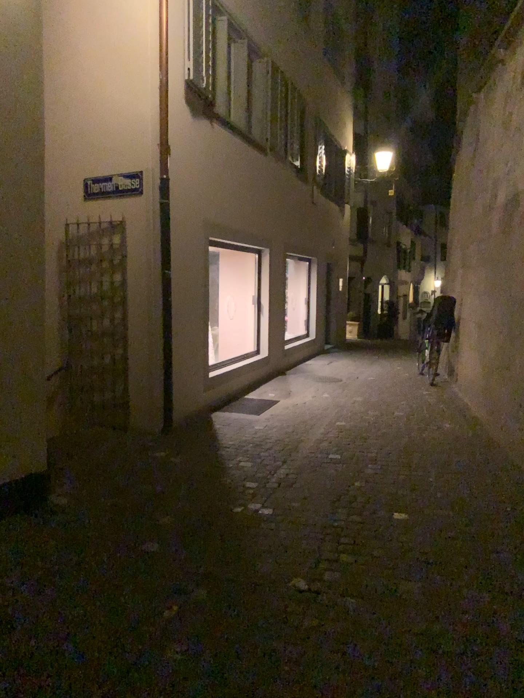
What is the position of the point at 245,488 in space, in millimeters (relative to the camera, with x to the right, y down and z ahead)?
(-114, 1098, 4352)

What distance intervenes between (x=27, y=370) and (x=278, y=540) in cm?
195

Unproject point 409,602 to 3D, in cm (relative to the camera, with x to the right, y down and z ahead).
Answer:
(72, 126, 281)

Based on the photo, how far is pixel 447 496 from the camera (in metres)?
4.07

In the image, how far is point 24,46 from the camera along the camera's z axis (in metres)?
3.59

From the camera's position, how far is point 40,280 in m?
3.97

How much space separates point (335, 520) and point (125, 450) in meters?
1.98

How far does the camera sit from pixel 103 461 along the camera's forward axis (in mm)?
4629

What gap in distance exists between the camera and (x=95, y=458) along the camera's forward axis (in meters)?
4.67

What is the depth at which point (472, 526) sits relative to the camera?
363 cm

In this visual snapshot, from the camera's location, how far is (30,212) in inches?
146

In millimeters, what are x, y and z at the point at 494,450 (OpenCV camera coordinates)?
(1998, 932, 4992)

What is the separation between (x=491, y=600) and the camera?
2828mm

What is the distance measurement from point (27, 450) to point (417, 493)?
2714 millimetres

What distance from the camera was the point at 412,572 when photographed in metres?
3.09

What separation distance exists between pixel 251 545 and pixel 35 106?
9.96 ft
